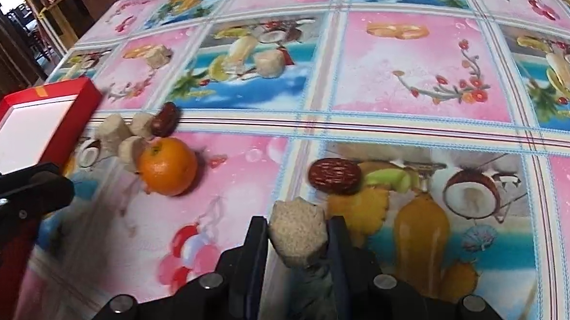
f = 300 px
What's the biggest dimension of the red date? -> Approximately 28 millimetres.
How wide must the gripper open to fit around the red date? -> Approximately 18 millimetres.
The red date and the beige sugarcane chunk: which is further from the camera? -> The red date.
